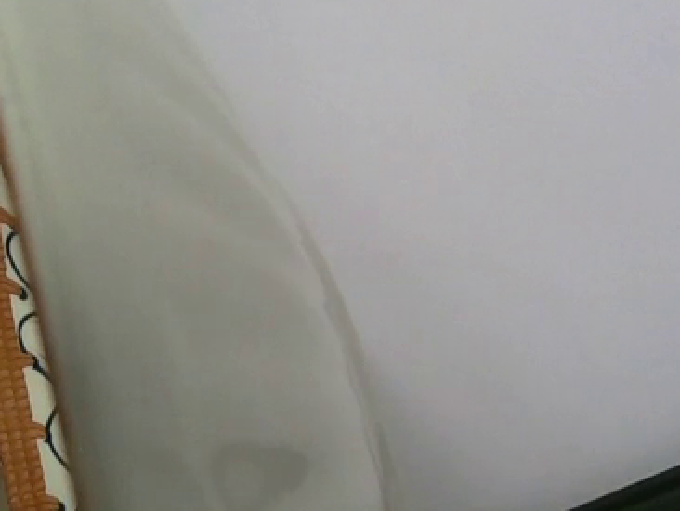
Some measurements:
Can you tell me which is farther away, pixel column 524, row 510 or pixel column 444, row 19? Of the pair pixel column 524, row 510 and pixel column 444, row 19, the one farther out is pixel column 524, row 510.
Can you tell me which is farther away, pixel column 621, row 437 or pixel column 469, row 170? Of the pair pixel column 621, row 437 and pixel column 469, row 170, the one farther out is pixel column 621, row 437.
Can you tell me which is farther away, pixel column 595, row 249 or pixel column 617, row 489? Of the pair pixel column 595, row 249 and pixel column 617, row 489, the one farther out is pixel column 617, row 489.
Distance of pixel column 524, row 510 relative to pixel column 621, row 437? The distance from pixel column 621, row 437 to pixel column 524, row 510 is 100 mm.
